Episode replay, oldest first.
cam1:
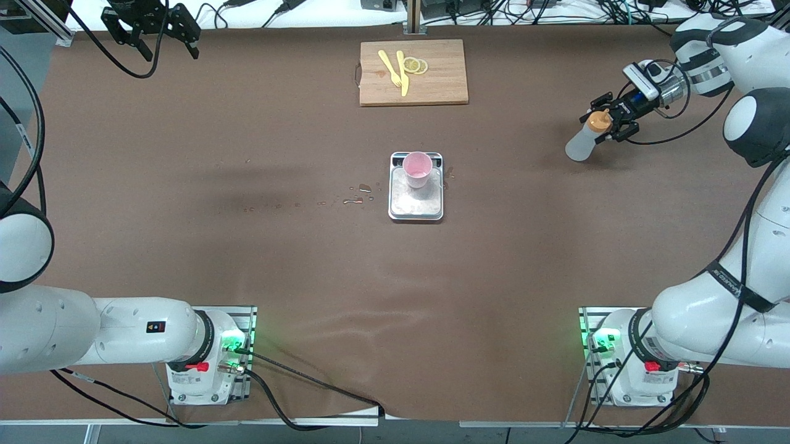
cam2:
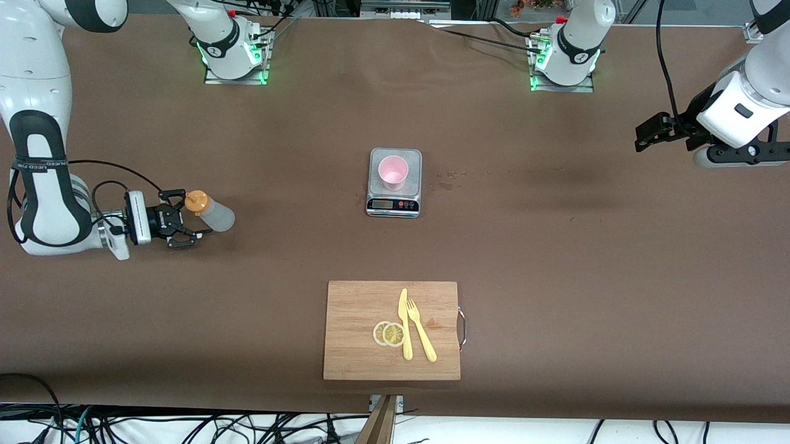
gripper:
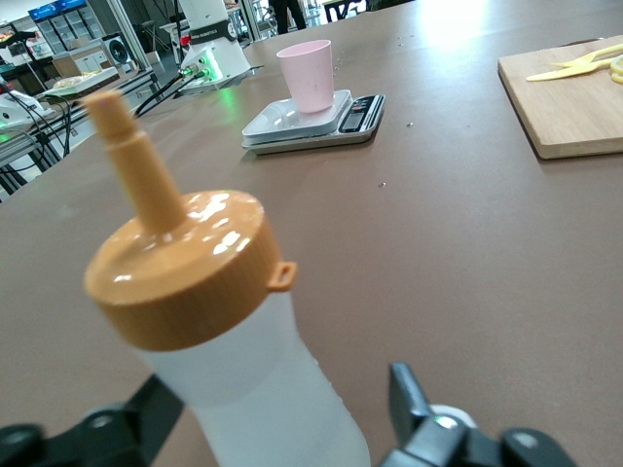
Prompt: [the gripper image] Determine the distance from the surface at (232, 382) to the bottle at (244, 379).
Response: approx. 4 millimetres

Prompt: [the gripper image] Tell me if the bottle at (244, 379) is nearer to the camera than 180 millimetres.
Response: yes

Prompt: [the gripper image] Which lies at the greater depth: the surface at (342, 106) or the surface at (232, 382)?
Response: the surface at (342, 106)

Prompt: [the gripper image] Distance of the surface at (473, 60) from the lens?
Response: approx. 686 millimetres

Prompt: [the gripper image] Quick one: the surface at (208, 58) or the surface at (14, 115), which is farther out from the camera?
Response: the surface at (14, 115)

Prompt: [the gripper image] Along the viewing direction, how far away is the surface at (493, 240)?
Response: approx. 302 millimetres

